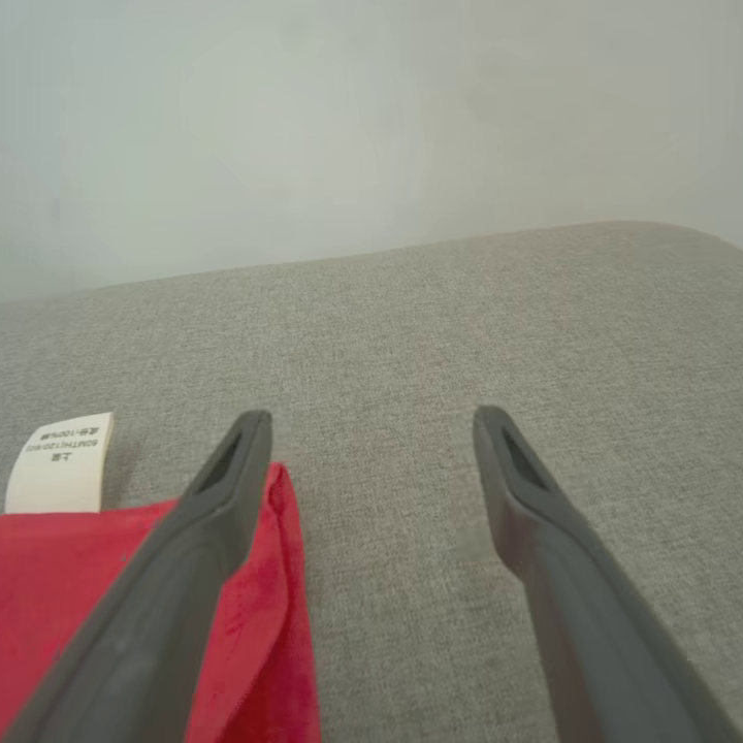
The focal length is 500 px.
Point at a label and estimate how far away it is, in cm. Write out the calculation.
Location: (62, 457)
Opposite edges: (16, 463), (104, 462)
Apparent span = √((104 - 16)² + (463 - 462)²) = 88 px
Actual span ≈ 2.8 cm
Distance from the camera = focal length · actual span / apparent span = 500 · 2.8 / 88 = 15.9 cm
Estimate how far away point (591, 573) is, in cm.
7.1
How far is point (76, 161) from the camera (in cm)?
38.6
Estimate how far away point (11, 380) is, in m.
0.215
